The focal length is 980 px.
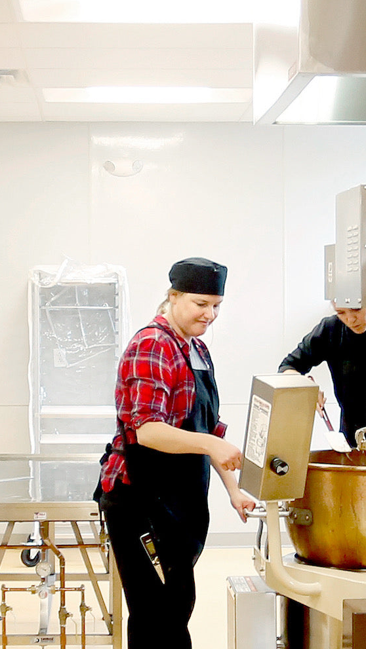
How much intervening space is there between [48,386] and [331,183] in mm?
2222

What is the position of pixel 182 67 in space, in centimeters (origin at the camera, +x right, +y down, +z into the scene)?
(0, -128, 505)

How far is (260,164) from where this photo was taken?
637cm

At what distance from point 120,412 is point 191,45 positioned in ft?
7.84

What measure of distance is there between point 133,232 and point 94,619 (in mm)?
2692

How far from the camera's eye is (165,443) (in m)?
2.67

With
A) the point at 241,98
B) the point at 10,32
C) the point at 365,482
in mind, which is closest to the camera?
the point at 365,482

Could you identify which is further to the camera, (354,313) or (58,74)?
(58,74)

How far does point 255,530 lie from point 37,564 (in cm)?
274

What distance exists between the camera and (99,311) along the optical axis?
6072 mm

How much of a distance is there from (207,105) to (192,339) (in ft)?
10.5

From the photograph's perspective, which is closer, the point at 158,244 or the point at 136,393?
the point at 136,393

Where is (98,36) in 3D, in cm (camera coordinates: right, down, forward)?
(-38, -128, 452)

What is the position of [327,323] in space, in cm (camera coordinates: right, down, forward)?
(50, 0, 344)

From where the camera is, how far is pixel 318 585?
247 centimetres

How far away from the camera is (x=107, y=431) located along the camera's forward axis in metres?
6.02

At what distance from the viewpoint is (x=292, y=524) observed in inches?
103

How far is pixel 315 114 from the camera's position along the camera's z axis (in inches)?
133

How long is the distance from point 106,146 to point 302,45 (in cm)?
355

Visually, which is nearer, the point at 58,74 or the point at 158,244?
the point at 58,74

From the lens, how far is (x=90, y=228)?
6.33 m

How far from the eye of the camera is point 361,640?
2.28 meters

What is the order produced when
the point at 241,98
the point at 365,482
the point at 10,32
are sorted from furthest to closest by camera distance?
the point at 241,98, the point at 10,32, the point at 365,482
